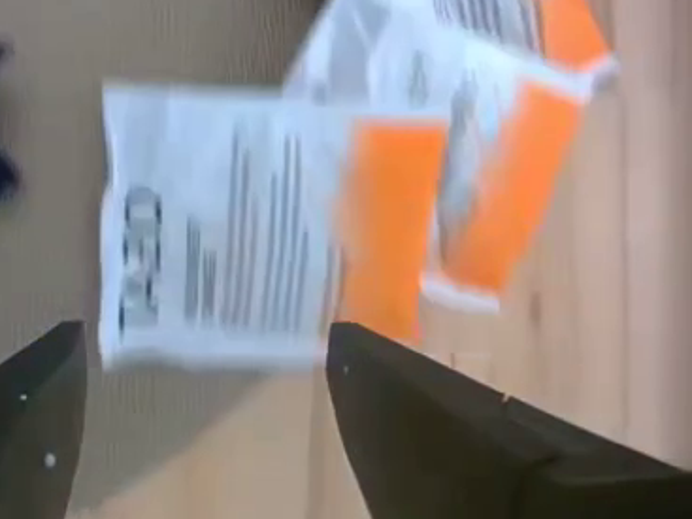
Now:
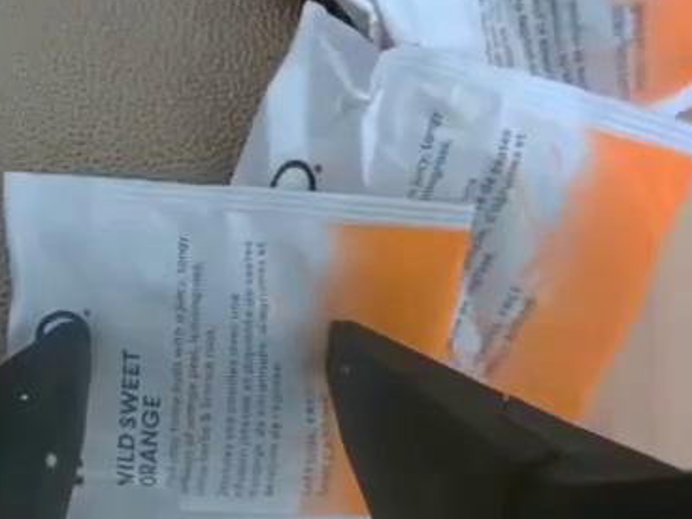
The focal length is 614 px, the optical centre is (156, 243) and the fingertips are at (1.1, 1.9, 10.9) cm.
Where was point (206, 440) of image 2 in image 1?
[250, 286]
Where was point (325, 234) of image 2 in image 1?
[345, 134]
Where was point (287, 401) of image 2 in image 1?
[313, 254]
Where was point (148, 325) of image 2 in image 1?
[208, 198]
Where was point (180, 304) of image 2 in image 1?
[233, 182]
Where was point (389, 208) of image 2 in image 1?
[390, 118]
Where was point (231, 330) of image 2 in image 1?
[271, 201]
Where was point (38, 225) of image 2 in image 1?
[128, 125]
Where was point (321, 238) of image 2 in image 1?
[343, 137]
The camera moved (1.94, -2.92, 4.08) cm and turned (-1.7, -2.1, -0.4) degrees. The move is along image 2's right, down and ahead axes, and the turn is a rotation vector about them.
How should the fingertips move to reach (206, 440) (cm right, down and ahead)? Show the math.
Same point in image 1: (250, 286)
Lens distortion: small
Without the rotation = (250, 286) rotated by (1.7, 2.1, 0.4) degrees = (273, 269)
Parallax in y = 269 - 440 = -171 px
Pixels from centre = 269 - 243 = 26 px
Depth = (focal length × move down - pixels from centre × move ahead) / parallax = (614 × (-2.92) - 26 × 4.08) / (-171) = (-1792.88 - 106.08) / (-171) = -1898.96 / (-171) = 11.1 cm
Right of the camera = (x - centre x) × depth / focal length = (206 - 156) × 11.1 / 614 = 0.9 cm
Down from the camera = (y - centre y) × depth / focal length = (440 - 243) × 11.1 / 614 = 3.6 cm
Offset = (right, down, depth) - fingertips = (0.9, 3.6, 11.1) - (1.1, 1.9, 10.9) = (-0.2, 1.7, 0.2) cm
Is that point where the fingertips would close? maybe
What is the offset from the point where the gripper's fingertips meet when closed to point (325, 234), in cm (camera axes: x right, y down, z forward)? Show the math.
Same point in image 1: (345, 134)
Lens distortion: small
Without the rotation = (345, 134) rotated by (1.7, 2.1, 0.4) degrees = (372, 115)
Parallax in y = 115 - 234 = -119 px
Pixels from centre = 115 - 243 = -128 px
Depth = (focal length × move down - pixels from centre × move ahead) / parallax = (614 × (-2.92) - (-128) × 4.08) / (-119) = (-1792.88 - (-522.24)) / (-119) = -1270.64 / (-119) = 10.7 cm
Right of the camera = (x - centre x) × depth / focal length = (325 - 156) × 10.7 / 614 = 2.9 cm
Down from the camera = (y - centre y) × depth / focal length = (234 - 243) × 10.7 / 614 = -0.2 cm
Offset = (right, down, depth) - fingertips = (2.9, -0.2, 10.7) - (1.1, 1.9, 10.9) = (1.8, -2.1, -0.2) cm
Is that point where the fingertips would close? no
